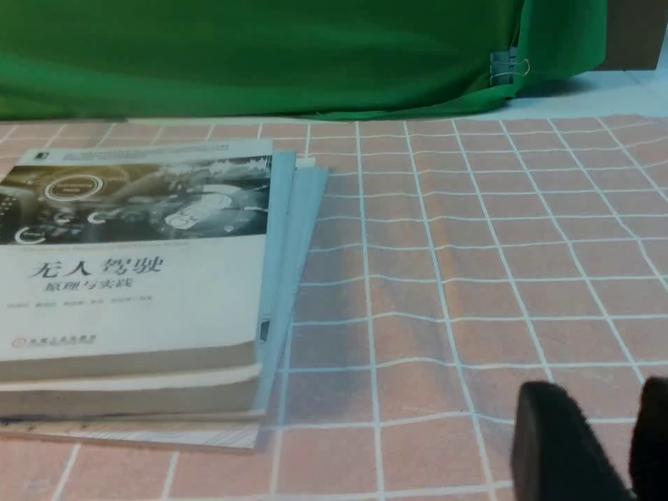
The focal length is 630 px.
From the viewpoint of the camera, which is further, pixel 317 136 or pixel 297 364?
pixel 317 136

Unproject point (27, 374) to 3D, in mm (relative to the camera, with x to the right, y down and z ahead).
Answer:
(-123, 50, 261)

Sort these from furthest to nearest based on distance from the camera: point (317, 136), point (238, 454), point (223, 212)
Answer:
point (317, 136) > point (223, 212) > point (238, 454)

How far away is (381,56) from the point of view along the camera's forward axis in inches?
21.06

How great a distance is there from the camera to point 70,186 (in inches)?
15.47

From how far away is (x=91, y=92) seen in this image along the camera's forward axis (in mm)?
553

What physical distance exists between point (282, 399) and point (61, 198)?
0.630 ft

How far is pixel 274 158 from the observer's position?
409mm

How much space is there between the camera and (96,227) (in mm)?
348

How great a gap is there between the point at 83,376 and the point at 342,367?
111 mm

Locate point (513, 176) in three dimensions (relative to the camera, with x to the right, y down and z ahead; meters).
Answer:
(0.130, -0.054, 0.452)

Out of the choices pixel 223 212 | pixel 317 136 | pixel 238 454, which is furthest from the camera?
pixel 317 136

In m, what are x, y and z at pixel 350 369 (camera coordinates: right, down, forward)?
(0.008, 0.056, 0.296)

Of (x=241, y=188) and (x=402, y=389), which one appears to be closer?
(x=402, y=389)

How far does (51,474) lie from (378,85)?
40.1 cm

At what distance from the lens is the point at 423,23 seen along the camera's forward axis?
523mm

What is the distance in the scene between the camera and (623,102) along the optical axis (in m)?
0.55

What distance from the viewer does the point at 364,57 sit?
53.4 centimetres

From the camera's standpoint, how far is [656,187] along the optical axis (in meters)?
0.42

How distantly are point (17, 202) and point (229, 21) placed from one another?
0.768 feet

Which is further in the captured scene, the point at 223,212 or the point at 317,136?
the point at 317,136

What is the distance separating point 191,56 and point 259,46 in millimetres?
58

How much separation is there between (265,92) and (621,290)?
13.60 inches
